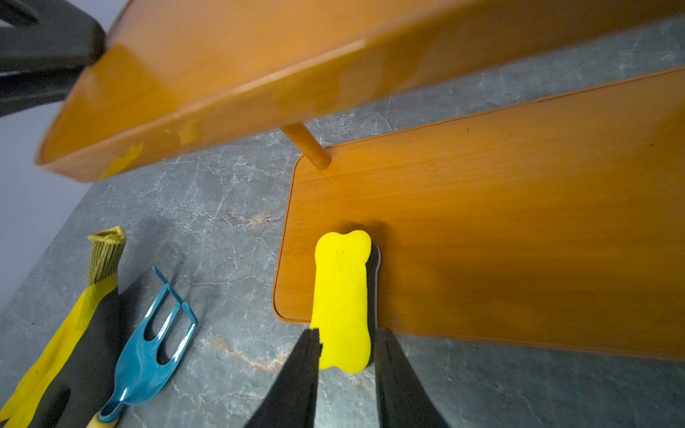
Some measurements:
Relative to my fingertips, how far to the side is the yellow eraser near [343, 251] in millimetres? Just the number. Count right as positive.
-1
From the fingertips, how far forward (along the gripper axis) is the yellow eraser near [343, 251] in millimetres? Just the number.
60
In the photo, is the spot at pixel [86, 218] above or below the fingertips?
above
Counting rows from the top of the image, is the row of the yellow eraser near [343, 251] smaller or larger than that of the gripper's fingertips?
smaller
